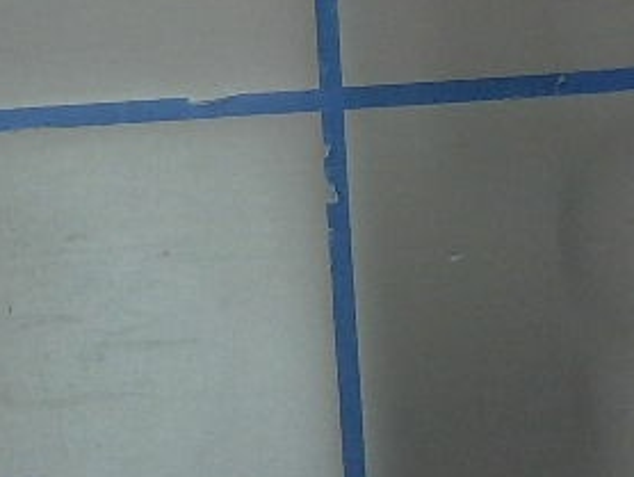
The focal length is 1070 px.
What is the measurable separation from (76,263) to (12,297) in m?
0.033

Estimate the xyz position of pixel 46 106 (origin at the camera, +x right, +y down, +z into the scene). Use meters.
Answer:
(-0.118, -0.058, 0.461)

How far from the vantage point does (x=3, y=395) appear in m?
0.487

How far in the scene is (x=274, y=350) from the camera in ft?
1.579

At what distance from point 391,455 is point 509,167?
0.139 metres

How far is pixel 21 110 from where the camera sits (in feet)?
1.515

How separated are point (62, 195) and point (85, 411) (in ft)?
0.323

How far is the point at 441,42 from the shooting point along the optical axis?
458 millimetres

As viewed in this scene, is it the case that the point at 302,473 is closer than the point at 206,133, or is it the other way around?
the point at 206,133

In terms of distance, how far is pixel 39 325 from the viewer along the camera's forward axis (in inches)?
18.89

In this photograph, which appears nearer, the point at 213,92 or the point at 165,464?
the point at 213,92

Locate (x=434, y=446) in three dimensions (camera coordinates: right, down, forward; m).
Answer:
(0.052, 0.092, 0.492)

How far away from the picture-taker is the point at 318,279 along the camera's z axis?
475mm

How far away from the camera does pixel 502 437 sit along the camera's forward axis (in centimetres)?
49.1

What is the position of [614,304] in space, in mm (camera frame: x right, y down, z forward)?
(131, 29, 481)

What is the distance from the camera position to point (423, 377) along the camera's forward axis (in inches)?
19.11

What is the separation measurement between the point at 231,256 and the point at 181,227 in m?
0.026

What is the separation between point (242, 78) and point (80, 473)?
0.192 metres

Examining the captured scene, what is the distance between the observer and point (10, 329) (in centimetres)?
48.1
